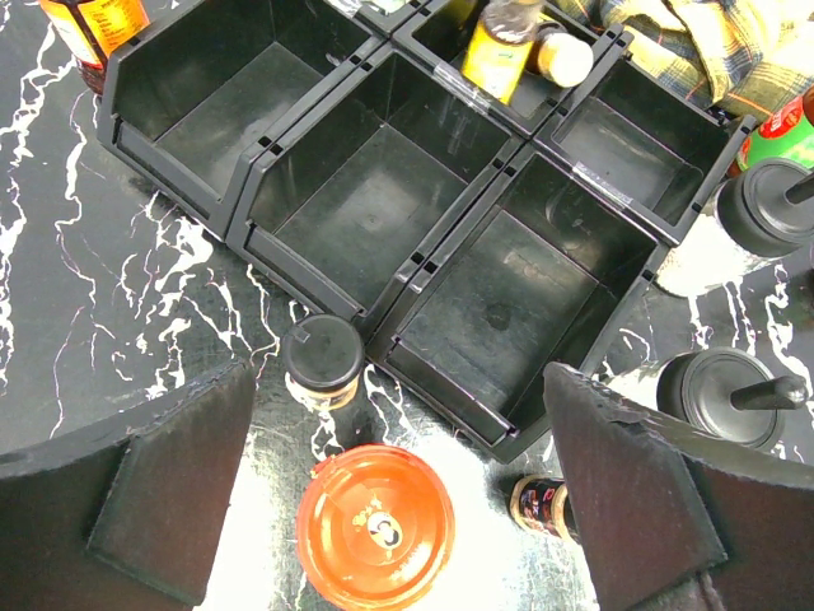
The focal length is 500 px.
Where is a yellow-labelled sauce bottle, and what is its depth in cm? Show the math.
Pixel: (501, 41)
Endpoints: (474, 32), (528, 53)
Apparent size = √((528 − 474)² + (53 − 32)²) = 58 px
Physical size ≈ 3.9 cm
Depth = focal length × physical size / apparent size = 500 × 3.9 / 58 = 33.6 cm
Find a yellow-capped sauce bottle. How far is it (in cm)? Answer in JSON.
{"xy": [94, 26], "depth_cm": 31.8}
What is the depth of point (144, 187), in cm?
37.3
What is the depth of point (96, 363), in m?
0.333
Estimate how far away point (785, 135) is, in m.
0.387
